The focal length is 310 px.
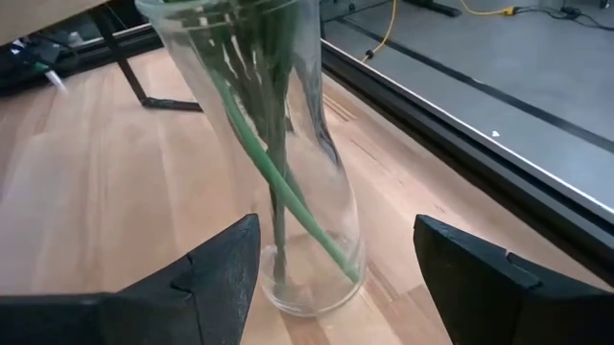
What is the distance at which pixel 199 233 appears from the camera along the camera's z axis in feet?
0.665

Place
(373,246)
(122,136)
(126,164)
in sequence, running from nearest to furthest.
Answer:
(373,246), (126,164), (122,136)

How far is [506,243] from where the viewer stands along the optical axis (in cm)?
16.3

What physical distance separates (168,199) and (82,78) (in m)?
0.358

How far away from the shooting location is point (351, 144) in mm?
244

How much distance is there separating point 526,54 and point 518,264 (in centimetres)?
239.1

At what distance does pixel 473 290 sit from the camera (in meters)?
0.073

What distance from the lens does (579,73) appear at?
169.1 cm

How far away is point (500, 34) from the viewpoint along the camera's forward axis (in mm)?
2171

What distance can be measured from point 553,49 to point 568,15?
56.4cm

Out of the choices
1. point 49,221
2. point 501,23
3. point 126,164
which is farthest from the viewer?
point 501,23

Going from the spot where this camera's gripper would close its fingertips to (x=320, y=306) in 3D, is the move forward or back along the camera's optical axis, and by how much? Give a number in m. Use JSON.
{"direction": "forward", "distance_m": 0.044}

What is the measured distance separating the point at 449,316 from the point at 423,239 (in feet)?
0.075

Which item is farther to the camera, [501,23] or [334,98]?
[501,23]

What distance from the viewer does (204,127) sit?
0.975ft

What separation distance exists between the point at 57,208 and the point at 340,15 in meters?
3.135

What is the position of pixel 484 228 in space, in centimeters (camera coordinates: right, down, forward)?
(9.5, 3.1, 17.2)

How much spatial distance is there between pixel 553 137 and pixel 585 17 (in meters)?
1.445

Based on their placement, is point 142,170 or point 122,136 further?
point 122,136

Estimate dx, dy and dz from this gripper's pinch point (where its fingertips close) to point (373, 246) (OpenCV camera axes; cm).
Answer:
(2.4, 2.3, 6.6)

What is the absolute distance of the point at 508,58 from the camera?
192.3cm

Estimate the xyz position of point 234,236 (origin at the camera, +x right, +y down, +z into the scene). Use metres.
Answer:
(-0.022, 0.018, 0.086)

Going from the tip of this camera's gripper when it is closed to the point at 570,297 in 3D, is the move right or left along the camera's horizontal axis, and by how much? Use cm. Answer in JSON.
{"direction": "right", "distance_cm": 3.1}

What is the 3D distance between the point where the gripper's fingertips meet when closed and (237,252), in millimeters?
42

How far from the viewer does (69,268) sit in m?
0.198

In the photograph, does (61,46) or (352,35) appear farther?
(352,35)

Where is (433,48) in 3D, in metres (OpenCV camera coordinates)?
(0.850, -0.879, 2.180)
